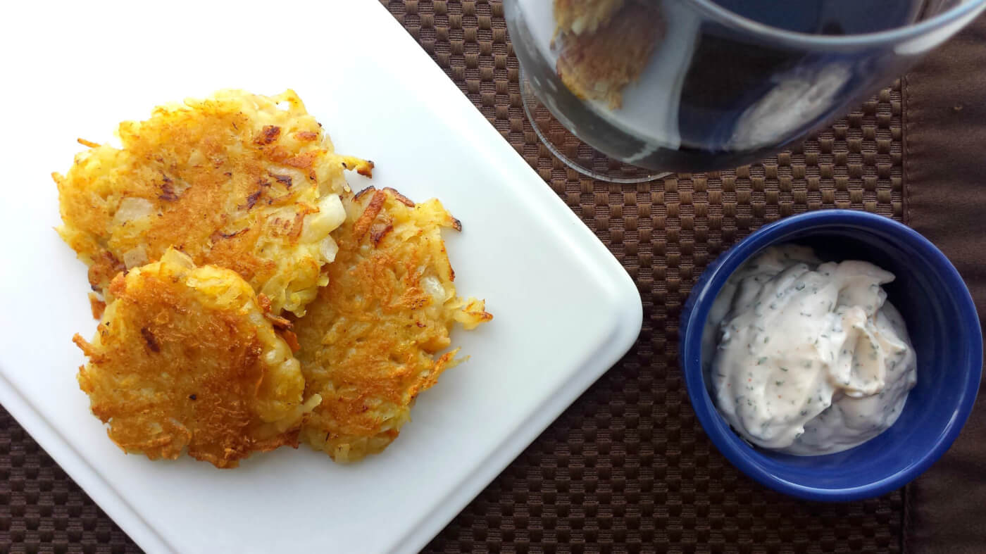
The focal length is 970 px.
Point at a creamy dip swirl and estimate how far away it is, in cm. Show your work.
Location: (808, 353)
Endpoints: (729, 276), (885, 428)
Span in the image = √((885 - 729)² + (428 - 276)²) = 218 px
Real span ≈ 5.8 cm
Distance = focal length · real span / span in the image = 970 · 5.8 / 218 = 25.8 cm
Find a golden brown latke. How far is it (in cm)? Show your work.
Location: (212, 194)
Endpoints: (61, 197), (369, 174)
Span in the image = √((369 - 61)² + (197 - 174)²) = 309 px
Real span ≈ 8.1 cm
Distance = focal length · real span / span in the image = 970 · 8.1 / 309 = 25.4 cm
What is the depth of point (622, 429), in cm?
29.1
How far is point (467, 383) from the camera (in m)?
0.277
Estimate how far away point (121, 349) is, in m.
0.249
